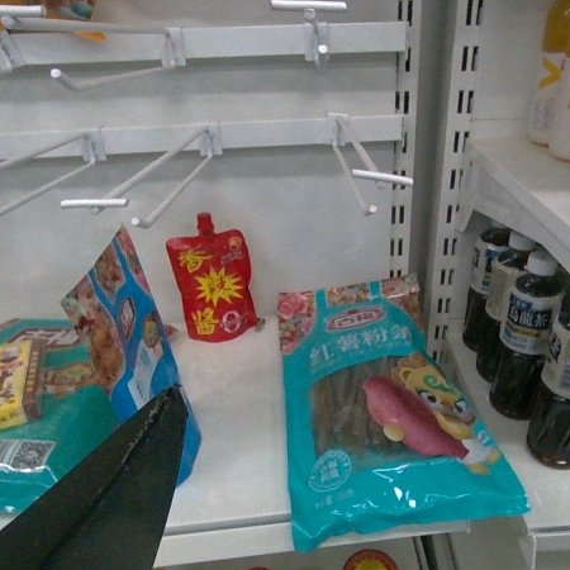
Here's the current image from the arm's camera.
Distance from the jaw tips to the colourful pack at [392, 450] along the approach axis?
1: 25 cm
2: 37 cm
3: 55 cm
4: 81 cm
1
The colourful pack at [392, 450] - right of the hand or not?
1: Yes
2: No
1
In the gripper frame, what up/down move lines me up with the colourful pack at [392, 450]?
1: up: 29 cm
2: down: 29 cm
2
